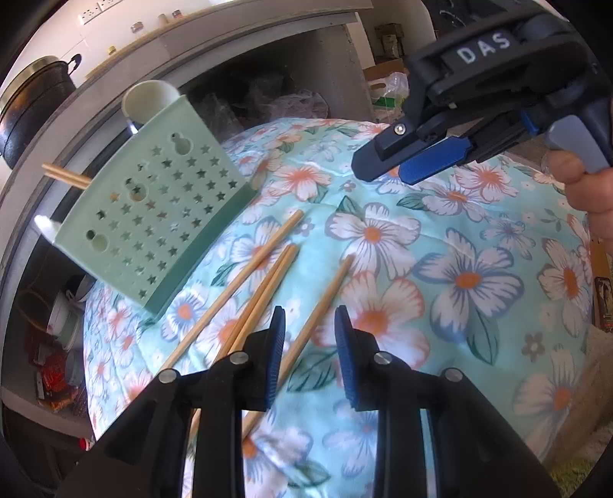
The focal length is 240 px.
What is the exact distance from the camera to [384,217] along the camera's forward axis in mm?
170

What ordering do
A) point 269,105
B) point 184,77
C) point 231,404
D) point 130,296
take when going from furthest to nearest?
point 269,105 > point 184,77 > point 130,296 > point 231,404

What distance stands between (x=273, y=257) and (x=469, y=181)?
0.619 feet

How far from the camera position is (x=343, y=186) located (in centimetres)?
20.9

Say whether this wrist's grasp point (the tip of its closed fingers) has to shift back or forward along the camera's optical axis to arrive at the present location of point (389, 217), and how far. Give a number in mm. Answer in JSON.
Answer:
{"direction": "forward", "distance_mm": 36}

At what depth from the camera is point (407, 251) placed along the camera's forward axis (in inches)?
5.60

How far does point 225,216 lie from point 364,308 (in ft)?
0.546

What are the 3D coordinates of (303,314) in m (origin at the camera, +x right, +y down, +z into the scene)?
(-0.002, 0.036, 0.148)

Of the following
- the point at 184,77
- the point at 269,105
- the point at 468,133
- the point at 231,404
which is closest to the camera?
the point at 231,404

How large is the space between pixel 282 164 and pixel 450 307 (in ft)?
0.761

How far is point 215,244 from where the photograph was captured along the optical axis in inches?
8.48

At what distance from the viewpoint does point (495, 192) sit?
0.498 ft

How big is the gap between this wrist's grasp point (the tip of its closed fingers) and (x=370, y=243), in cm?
6.8

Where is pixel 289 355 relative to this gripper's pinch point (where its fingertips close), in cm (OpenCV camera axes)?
(-1.0, 2.4, 0.2)

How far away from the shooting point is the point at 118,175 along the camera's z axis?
14.1 centimetres

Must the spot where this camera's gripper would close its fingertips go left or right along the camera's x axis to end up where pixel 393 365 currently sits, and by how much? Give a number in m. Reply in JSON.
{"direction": "right", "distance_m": 0.030}

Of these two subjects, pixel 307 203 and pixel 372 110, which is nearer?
pixel 307 203

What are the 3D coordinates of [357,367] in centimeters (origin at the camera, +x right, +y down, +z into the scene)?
(1.8, 3.8, 7.5)

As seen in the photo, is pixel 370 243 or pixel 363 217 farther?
pixel 363 217

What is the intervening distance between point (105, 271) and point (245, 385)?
0.612 feet

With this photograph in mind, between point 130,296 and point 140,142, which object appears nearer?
point 140,142

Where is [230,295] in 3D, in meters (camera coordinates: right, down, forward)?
(-0.060, 0.030, 0.177)

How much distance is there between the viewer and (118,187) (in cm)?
14.6

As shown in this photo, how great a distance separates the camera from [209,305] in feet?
0.601

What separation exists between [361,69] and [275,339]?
752 mm

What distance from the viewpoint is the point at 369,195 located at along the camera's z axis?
0.192m

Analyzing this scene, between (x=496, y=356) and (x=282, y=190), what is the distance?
22.3 centimetres
